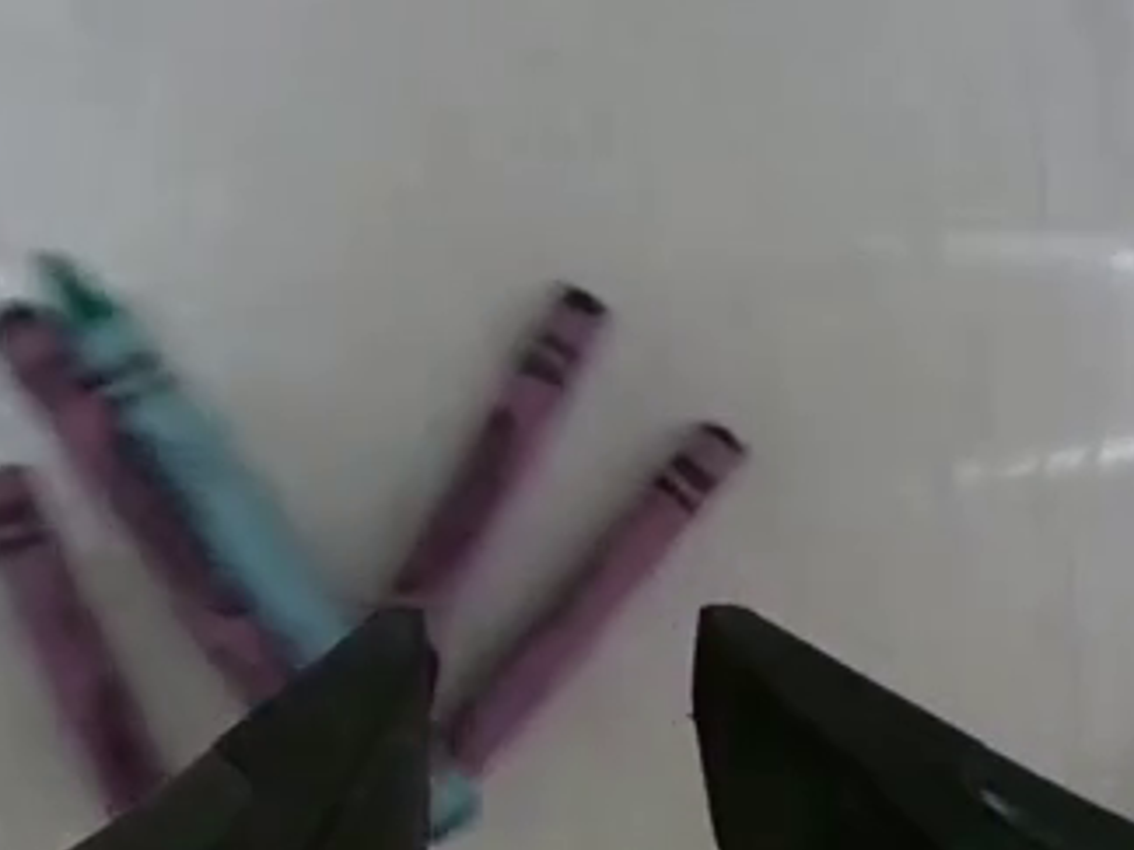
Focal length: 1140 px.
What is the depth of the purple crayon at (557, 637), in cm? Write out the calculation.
Real size ~ 6.5 cm
Opposite edges: (452, 760), (730, 436)
Apparent size = sqrt((730 - 452)**2 + (760 - 436)**2) = 427 px
Depth = focal length * real size / apparent size = 1140 * 6.5 / 427 = 17.4 cm
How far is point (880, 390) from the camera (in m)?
0.18
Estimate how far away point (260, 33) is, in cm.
16.0
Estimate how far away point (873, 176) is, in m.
0.18
